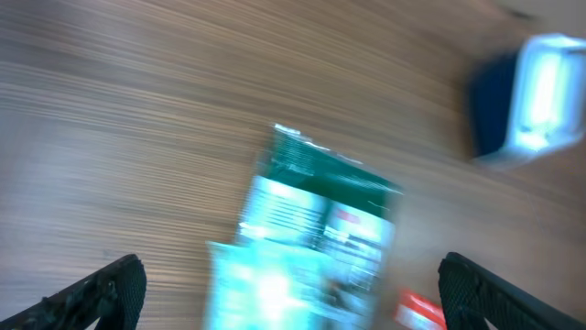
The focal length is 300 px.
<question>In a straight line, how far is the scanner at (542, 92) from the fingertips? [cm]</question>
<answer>It measures 33.9 cm.</answer>
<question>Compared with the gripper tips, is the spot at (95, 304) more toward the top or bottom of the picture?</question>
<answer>The spot at (95, 304) is closer to the bottom edge than the gripper tips.</answer>
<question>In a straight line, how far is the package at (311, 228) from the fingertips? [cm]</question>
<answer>It measures 15.8 cm.</answer>
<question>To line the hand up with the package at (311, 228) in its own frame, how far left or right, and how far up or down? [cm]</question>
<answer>It's 1.5 cm to the right and 8.6 cm down in the gripper's frame.</answer>
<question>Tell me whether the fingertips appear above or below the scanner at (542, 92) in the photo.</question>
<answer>In the photo, the fingertips are below the scanner at (542, 92).</answer>
